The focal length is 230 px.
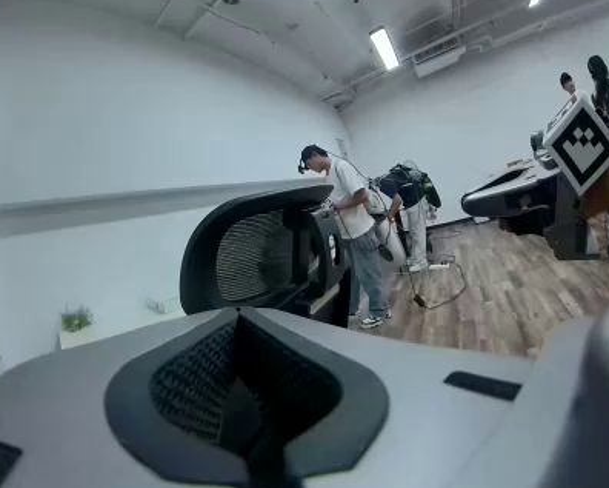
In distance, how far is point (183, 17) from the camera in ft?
4.299

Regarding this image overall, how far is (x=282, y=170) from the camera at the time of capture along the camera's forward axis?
102.93 inches

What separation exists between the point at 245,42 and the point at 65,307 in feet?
10.090

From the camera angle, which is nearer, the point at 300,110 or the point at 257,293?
the point at 257,293

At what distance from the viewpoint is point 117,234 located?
116.5cm

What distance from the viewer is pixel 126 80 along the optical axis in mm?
1059

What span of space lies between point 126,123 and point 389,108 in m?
4.939

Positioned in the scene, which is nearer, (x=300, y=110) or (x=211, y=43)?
(x=211, y=43)

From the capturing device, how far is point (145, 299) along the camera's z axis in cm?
129.9

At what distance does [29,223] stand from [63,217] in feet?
0.668

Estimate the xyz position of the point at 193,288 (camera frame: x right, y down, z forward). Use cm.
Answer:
(-13.7, 6.2, 27.6)

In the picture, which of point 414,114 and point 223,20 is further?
point 414,114

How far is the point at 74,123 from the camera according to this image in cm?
78.6

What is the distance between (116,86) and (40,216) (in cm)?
103.1

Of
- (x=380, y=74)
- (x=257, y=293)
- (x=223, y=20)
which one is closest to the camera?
(x=257, y=293)

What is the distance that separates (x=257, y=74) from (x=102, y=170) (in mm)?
2455

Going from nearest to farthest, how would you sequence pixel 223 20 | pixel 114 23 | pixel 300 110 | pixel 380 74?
pixel 114 23, pixel 223 20, pixel 300 110, pixel 380 74

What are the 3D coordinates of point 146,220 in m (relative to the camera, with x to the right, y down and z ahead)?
(-1.067, -0.120, 1.347)

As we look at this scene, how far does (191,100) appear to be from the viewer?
157.1 cm

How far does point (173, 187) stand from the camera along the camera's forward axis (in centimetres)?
139.1

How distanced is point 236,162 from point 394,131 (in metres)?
3.911

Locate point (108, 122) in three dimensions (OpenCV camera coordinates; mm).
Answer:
(-1210, -734, 973)

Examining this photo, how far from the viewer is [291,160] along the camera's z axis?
110.29 inches
